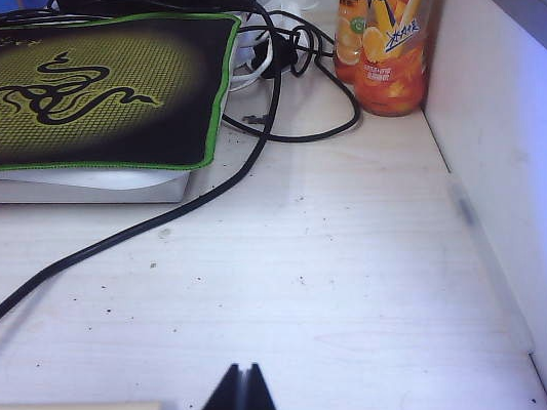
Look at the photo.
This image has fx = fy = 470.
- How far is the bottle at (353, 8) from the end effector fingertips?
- 0.412 meters
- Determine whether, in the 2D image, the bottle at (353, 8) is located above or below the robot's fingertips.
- above
